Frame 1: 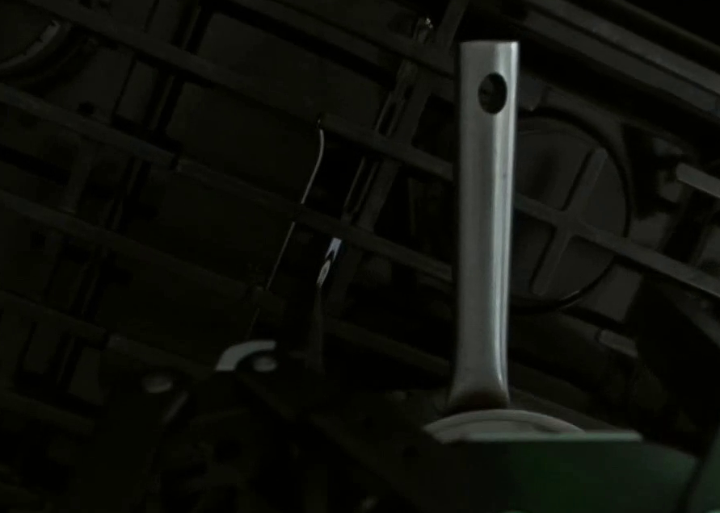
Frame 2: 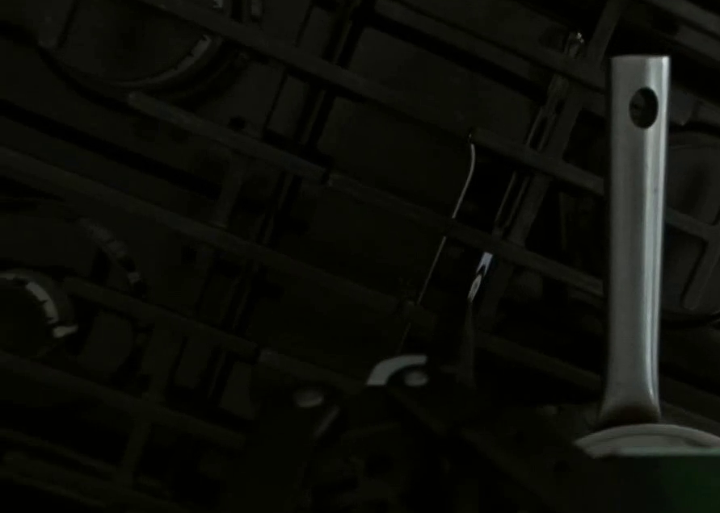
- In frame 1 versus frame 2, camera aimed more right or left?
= right
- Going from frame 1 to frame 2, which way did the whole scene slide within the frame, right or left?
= right
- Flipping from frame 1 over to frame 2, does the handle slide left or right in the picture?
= right
